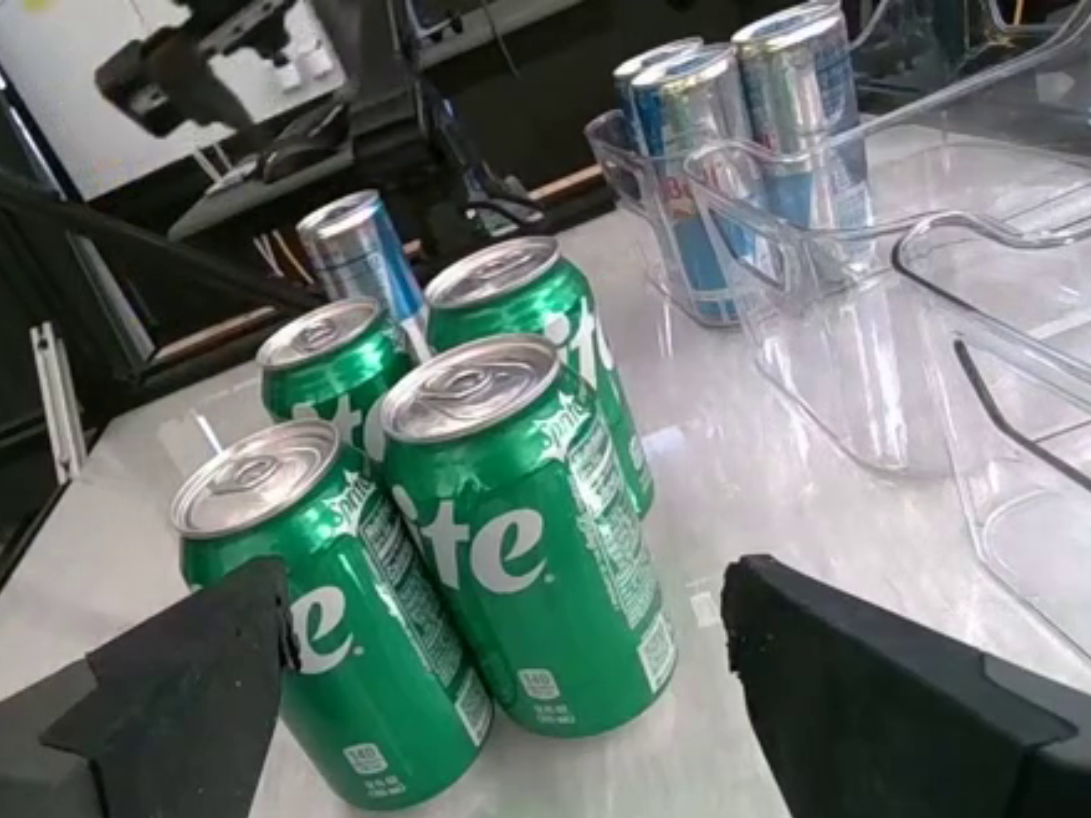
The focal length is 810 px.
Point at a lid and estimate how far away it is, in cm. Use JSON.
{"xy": [259, 476], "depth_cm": 22.8}
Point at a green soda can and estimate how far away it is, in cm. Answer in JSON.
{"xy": [386, 709], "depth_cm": 23.7}
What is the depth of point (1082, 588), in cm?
24.5
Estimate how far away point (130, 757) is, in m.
0.064
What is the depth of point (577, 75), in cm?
128.1
